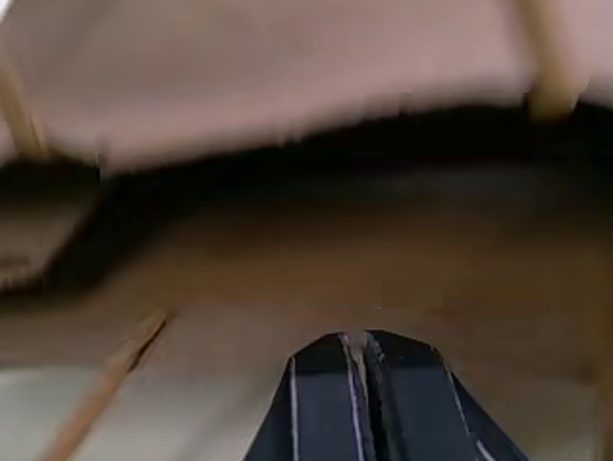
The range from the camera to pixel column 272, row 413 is 7.4 cm.
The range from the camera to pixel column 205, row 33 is 16.7 cm.
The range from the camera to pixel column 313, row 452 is 6.8 cm.
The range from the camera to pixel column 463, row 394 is 7.8 cm.
